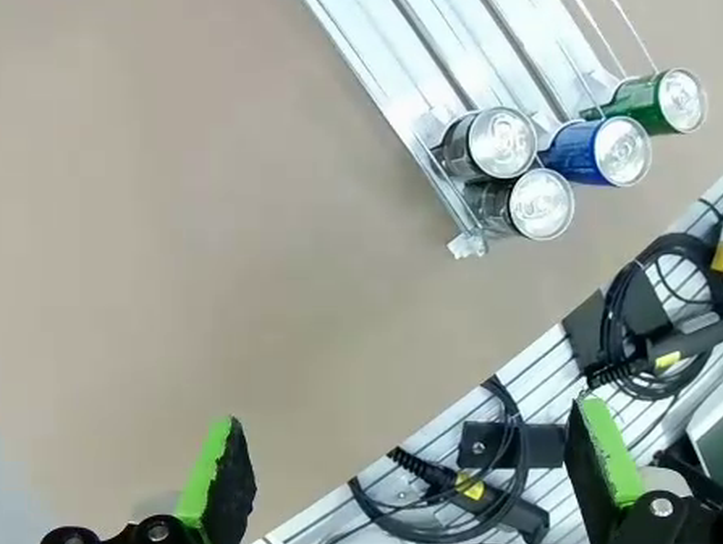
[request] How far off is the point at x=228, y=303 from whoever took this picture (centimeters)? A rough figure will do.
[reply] 51 centimeters
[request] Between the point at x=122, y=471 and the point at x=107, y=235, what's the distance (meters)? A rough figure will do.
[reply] 0.23 meters
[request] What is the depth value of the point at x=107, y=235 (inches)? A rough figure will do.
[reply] 19 inches
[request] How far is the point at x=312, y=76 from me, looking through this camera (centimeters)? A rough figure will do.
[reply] 49 centimeters
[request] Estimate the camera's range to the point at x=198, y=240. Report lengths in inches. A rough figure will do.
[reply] 20 inches
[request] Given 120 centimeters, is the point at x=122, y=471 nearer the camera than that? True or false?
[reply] True
